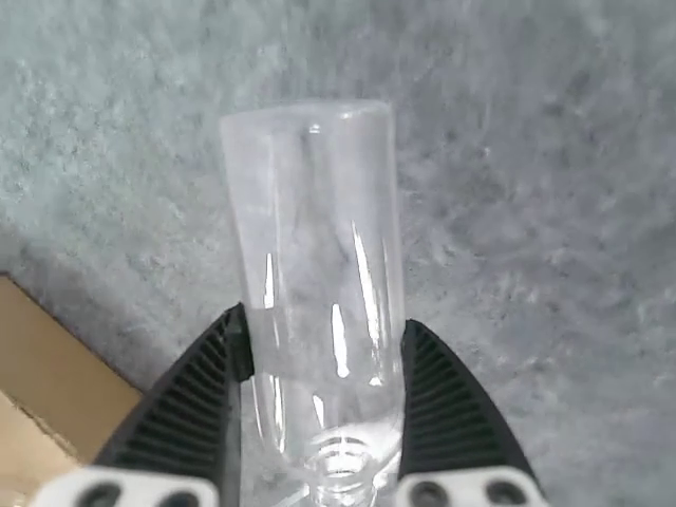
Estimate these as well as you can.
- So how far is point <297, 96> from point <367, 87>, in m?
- 0.031m
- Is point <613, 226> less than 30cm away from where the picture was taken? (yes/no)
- yes
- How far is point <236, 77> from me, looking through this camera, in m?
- 0.212m
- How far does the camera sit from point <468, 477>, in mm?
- 77mm
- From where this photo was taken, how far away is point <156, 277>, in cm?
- 22.8cm
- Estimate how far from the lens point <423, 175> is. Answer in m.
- 0.188m
